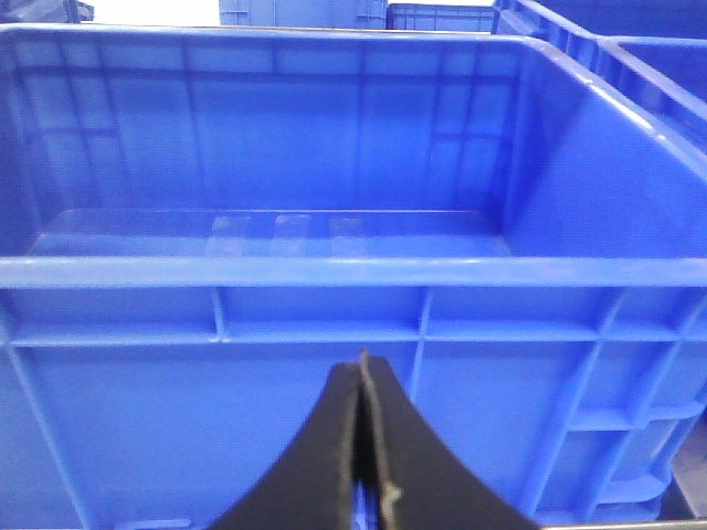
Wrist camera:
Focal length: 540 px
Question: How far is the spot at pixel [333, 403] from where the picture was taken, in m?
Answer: I'd say 0.09 m.

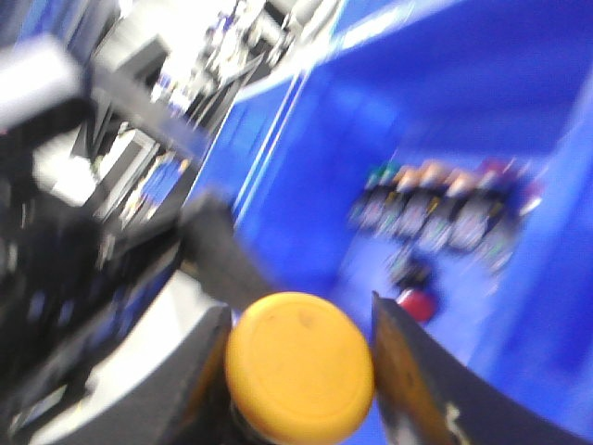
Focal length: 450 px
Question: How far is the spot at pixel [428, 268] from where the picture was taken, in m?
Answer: I'd say 0.45 m.

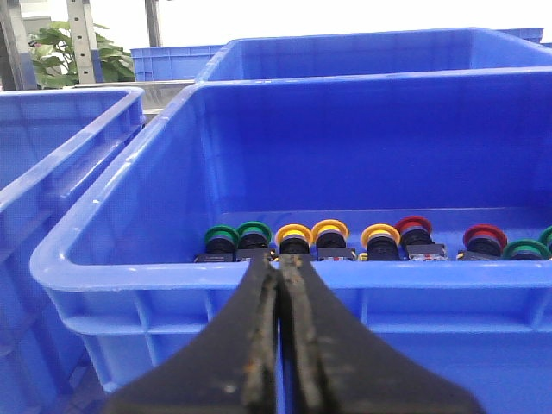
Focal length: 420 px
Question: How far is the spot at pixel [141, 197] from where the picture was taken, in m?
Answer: I'd say 0.28 m.

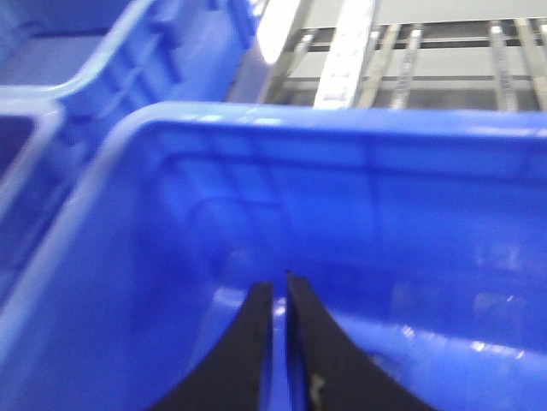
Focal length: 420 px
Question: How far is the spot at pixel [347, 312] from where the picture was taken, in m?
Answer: I'd say 0.30 m.

